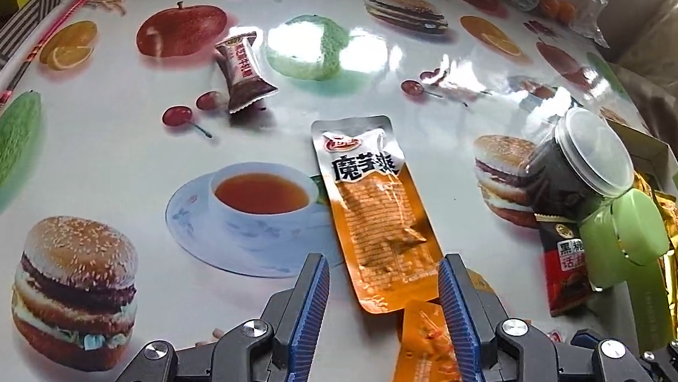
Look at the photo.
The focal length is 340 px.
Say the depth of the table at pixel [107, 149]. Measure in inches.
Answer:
around 6.3 in
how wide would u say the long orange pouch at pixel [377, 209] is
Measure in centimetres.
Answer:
around 5.1 cm
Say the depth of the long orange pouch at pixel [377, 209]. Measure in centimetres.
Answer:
around 18.3 cm
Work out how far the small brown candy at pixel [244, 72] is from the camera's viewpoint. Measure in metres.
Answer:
around 0.199 m
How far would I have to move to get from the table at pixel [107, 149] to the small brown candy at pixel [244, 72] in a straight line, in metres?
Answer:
around 0.104 m
